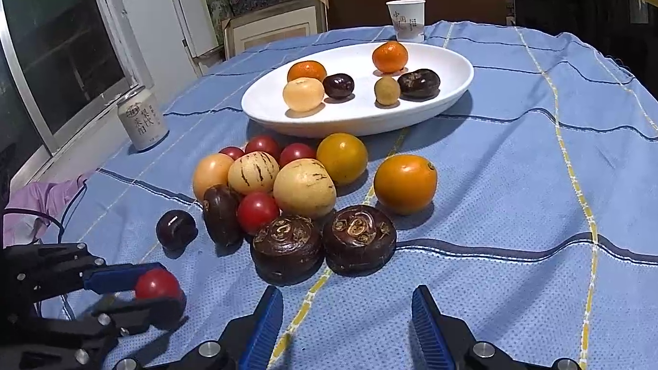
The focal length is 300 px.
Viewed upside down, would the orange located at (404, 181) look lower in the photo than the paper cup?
No
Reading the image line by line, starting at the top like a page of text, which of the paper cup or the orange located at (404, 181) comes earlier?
The paper cup
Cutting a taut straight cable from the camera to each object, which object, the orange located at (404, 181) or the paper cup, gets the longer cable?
The paper cup
